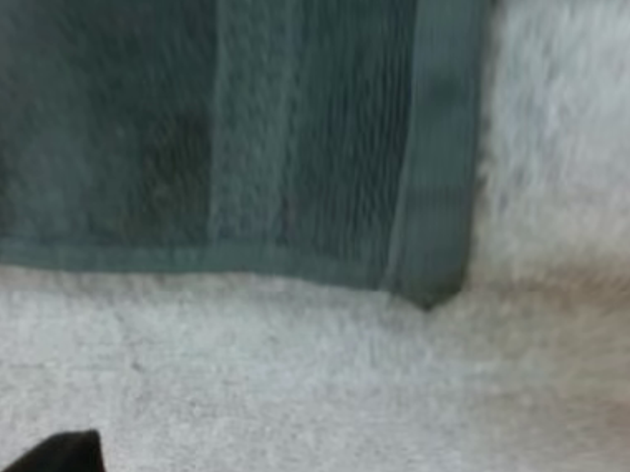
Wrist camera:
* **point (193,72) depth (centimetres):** 26.4
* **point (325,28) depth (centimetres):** 24.6
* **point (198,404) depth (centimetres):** 26.9
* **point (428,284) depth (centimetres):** 24.0
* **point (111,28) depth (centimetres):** 27.3
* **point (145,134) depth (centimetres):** 26.9
